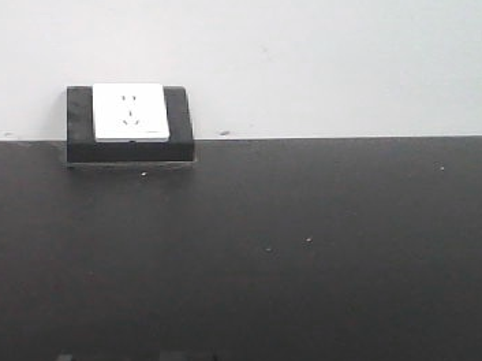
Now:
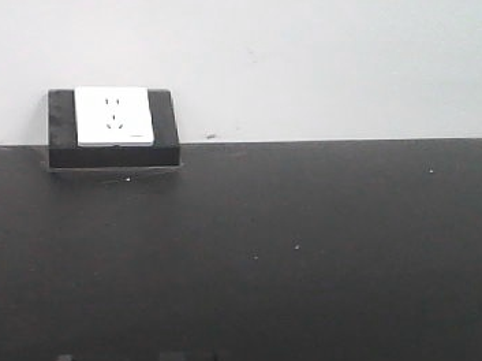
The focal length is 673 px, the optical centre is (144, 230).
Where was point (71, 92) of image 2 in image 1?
[89, 89]
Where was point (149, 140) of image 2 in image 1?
[164, 136]
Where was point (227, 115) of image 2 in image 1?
[241, 112]
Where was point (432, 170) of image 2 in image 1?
[443, 167]
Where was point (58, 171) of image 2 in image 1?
[75, 166]
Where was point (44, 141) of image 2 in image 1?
[62, 136]
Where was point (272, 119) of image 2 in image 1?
[285, 116]
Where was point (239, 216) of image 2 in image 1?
[252, 210]
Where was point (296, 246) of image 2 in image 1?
[308, 239]
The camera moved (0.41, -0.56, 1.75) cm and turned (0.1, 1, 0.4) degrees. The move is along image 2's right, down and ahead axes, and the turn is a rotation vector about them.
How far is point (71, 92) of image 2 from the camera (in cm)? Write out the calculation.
Same point in image 1: (89, 89)
Lens distortion: small
With the camera's turn undone = (89, 89) rotated by (-0.1, -1, -0.4) degrees = (76, 90)
Parallax in x = 76 - 71 = 5 px, too small to triangulate
Estimated depth ~ 79.1 cm
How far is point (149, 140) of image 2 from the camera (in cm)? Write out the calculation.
Same point in image 1: (164, 136)
Lens distortion: small
With the camera's turn undone = (164, 136) rotated by (-0.1, -1, -0.4) degrees = (152, 137)
Parallax in x = 152 - 149 = 3 px, too small to triangulate
Estimated depth ~ 75.9 cm
